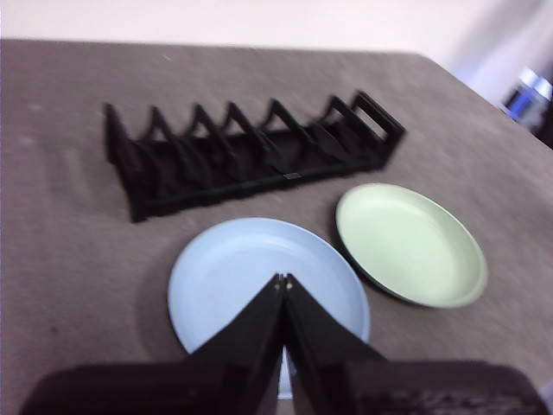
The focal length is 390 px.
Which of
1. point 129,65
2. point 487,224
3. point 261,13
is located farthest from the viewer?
point 261,13

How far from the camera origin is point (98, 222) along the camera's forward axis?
418mm

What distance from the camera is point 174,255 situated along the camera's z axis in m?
0.42

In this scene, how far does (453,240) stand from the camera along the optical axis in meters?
0.55

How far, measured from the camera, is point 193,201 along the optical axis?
459 mm

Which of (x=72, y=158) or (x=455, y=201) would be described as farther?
(x=455, y=201)

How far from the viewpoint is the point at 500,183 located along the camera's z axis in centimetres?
70.5

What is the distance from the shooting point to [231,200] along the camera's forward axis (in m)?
0.49

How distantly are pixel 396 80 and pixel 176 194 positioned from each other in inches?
25.85

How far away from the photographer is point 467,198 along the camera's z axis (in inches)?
25.30

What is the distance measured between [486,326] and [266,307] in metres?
0.45

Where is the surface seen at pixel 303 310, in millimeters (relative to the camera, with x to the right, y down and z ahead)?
(5, 27, 102)

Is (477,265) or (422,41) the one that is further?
(422,41)

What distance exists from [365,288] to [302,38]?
0.64m

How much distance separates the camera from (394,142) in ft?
1.95

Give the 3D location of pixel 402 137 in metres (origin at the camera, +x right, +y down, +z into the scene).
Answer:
(0.178, -0.107, 0.589)

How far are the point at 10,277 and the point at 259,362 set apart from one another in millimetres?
361

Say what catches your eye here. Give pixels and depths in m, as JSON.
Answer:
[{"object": "blue plate", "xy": [233, 277], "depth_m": 0.415}]
